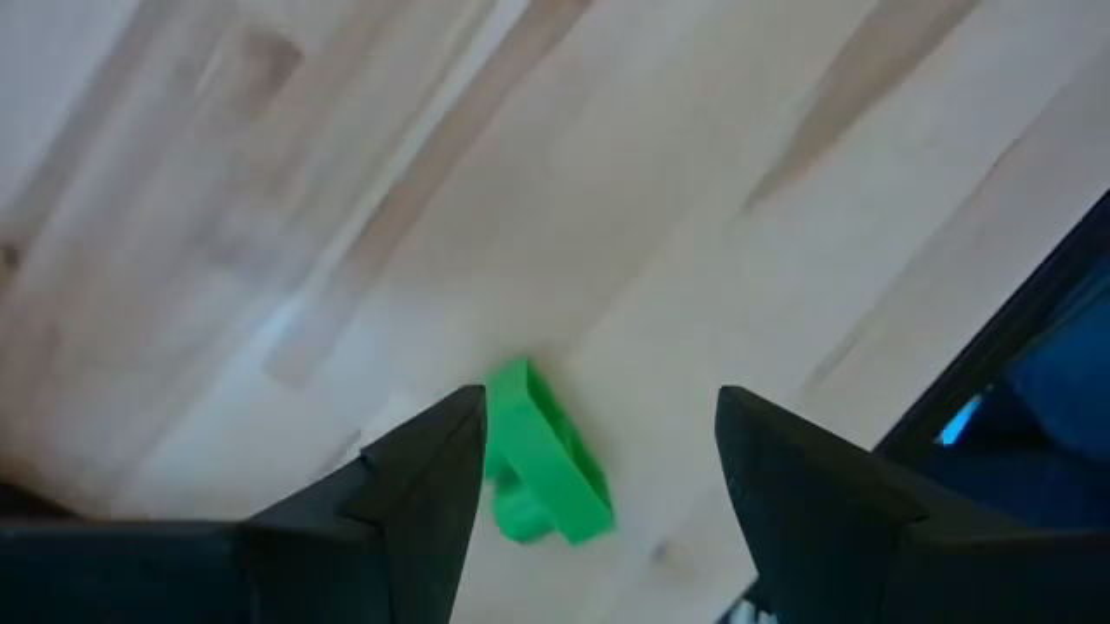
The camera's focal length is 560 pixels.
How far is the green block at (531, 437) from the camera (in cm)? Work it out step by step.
Real size ~ 6.3 cm
Opposite edges: (511, 362), (558, 532)
Apparent size = sqrt((558 - 511)**2 + (532 - 362)**2) = 176 px
Distance from the camera = focal length * real size / apparent size = 560 * 6.3 / 176 = 20.0 cm
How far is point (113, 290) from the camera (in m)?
0.183
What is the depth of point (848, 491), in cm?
6.7
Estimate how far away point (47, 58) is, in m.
0.164
